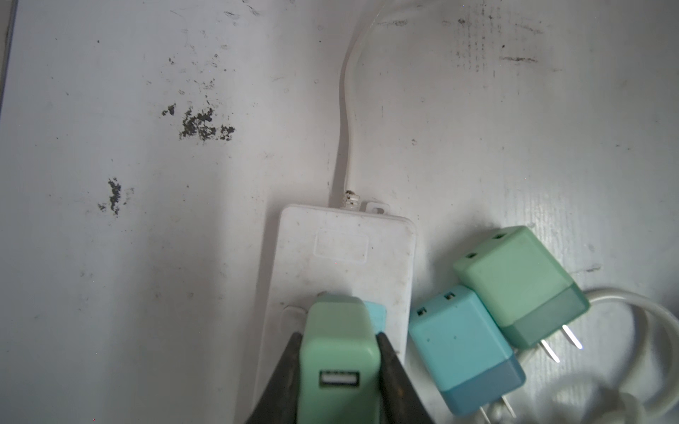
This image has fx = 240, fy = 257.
From where this photo was taken, how far away is the green plug at (338, 366)?
Depth: 72 millimeters.
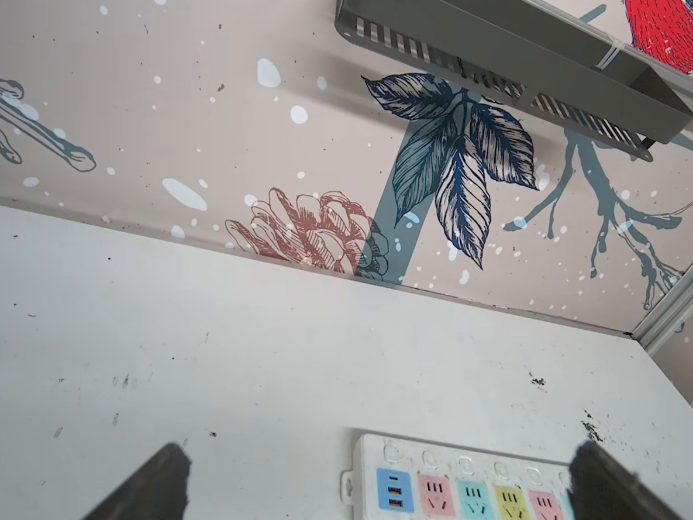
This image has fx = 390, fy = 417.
From where this photo was taken, how far away is the strip at (455, 495)?
Depth: 383 millimeters.
